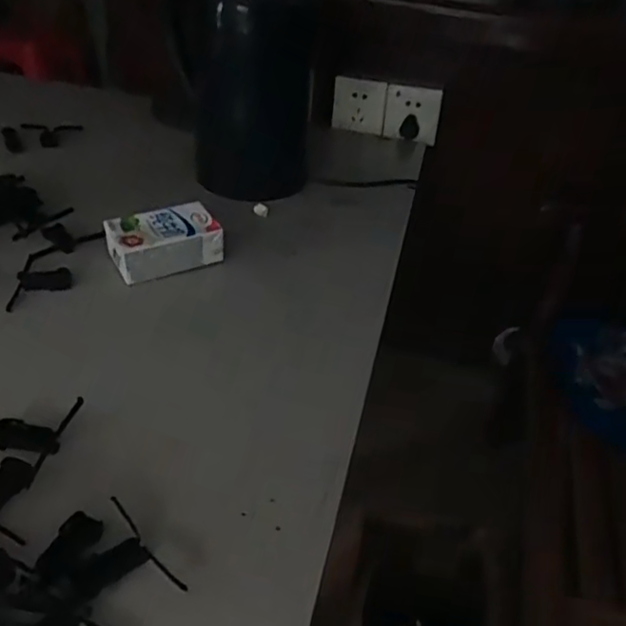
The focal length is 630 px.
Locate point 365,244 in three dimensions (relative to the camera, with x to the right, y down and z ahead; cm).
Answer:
(6.5, -8.4, 77.2)

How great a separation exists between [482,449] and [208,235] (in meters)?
0.619

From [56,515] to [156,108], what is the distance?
2.670 feet

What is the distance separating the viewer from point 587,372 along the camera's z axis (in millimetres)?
926

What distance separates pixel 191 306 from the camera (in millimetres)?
620

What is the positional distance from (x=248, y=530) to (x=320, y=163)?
762mm

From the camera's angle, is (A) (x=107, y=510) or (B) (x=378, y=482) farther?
(B) (x=378, y=482)

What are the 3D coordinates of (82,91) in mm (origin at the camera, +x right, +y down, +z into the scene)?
(-387, -371, 1053)

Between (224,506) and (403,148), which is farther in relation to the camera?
(403,148)

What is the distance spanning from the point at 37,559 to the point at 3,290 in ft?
1.034

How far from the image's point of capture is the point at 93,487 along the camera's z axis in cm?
43.4

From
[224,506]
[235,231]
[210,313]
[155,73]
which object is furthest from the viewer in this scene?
[155,73]

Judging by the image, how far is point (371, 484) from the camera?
1.054m

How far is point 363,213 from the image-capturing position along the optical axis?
841mm

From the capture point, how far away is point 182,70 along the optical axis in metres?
0.909

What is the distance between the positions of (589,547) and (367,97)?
0.725 meters

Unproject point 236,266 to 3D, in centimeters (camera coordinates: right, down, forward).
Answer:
(-8.4, -5.1, 69.2)

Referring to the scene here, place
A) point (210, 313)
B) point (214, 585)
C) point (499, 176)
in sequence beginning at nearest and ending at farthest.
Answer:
point (214, 585) < point (210, 313) < point (499, 176)

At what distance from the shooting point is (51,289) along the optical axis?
0.629 meters

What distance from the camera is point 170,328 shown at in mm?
625

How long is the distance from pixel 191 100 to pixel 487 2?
0.441 metres

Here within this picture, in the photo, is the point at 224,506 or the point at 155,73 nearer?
the point at 224,506

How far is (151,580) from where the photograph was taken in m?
0.389
